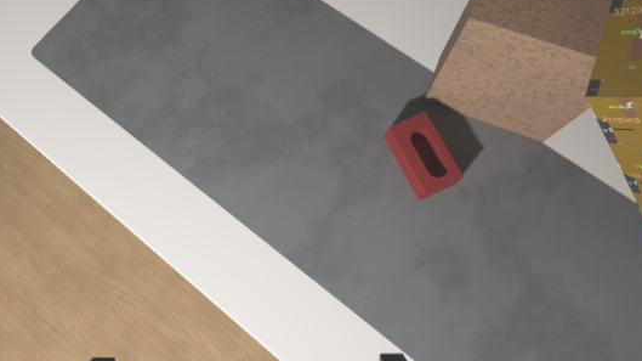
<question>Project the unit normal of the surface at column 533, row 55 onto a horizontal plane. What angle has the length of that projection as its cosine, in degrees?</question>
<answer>0°</answer>
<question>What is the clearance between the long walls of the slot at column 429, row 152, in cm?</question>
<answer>1.8 centimetres</answer>
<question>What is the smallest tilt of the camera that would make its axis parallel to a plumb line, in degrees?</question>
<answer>14°</answer>
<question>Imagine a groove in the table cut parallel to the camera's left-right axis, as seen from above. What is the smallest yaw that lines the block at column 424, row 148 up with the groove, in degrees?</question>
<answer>64°</answer>
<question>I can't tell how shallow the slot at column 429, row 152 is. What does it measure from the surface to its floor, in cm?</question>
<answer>1.8 centimetres</answer>
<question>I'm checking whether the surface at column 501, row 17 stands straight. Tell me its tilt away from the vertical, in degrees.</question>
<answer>90°</answer>
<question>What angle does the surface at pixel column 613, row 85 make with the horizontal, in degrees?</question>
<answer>39°</answer>
